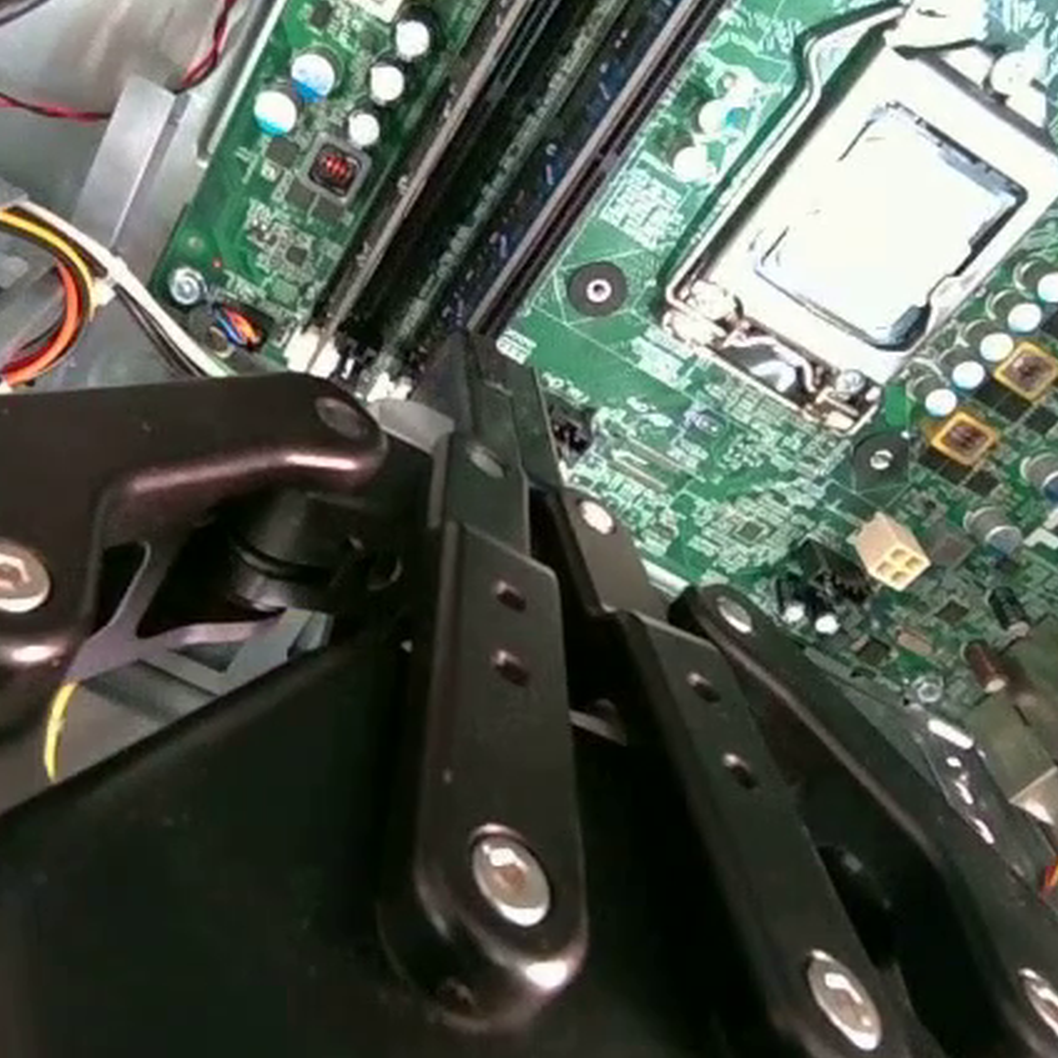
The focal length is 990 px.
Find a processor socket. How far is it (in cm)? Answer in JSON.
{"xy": [902, 178], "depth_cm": 18.1}
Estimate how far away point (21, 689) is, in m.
0.071
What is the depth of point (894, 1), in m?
0.171
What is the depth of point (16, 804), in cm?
6.4
